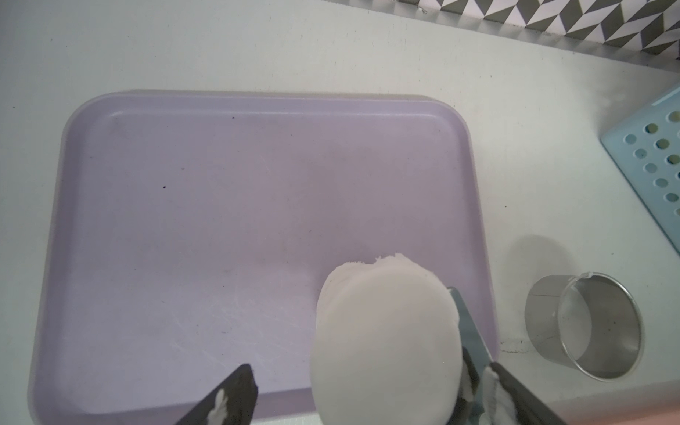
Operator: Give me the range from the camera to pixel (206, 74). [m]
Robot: Close to 0.239 m.
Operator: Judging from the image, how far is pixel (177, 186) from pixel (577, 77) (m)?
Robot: Roughly 0.426 m.
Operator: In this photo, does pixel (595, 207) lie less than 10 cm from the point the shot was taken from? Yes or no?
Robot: no
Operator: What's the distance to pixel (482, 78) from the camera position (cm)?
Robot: Its depth is about 26.4 cm.
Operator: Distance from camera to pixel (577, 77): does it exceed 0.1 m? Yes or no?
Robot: yes
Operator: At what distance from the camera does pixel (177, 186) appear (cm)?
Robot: Depth: 21.0 cm.
